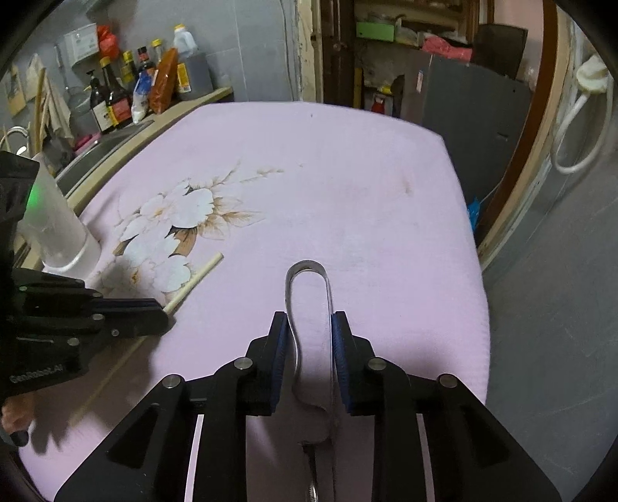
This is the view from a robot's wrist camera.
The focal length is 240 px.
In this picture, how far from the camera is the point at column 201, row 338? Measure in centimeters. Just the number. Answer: 12.8
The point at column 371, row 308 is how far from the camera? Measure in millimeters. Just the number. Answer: 134
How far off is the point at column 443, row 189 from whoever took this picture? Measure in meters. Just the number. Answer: 0.201
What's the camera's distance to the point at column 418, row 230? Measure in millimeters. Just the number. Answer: 168
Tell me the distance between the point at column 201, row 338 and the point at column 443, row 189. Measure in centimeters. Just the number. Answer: 24.3
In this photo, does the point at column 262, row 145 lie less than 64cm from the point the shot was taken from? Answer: yes
